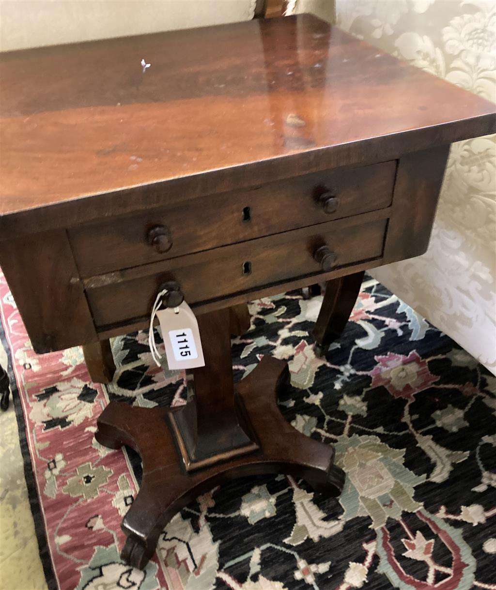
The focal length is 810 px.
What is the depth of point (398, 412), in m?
1.356
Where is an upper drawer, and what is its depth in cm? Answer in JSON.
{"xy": [229, 218], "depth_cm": 86.9}
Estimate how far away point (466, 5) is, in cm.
105.0
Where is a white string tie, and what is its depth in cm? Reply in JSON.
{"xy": [150, 331], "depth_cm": 92.1}
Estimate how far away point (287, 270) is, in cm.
93.9
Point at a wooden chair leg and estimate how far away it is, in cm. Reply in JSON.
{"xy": [336, 310], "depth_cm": 141.2}
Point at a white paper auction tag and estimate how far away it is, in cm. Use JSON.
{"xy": [180, 337], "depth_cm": 92.7}
